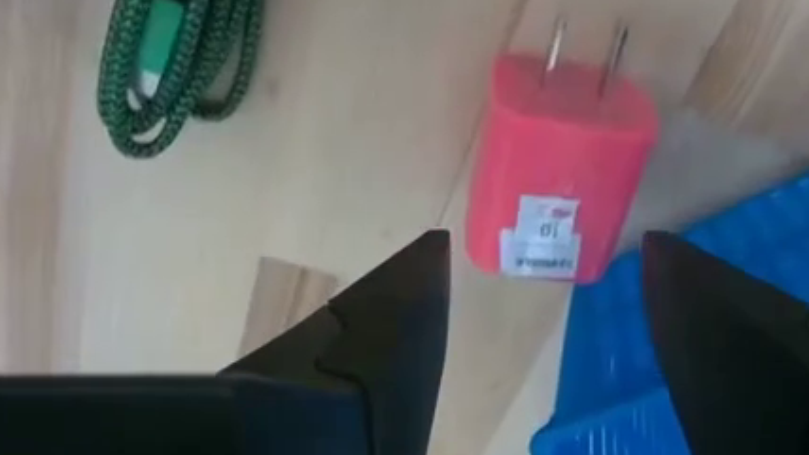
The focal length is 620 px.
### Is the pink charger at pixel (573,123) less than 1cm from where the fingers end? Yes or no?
No.

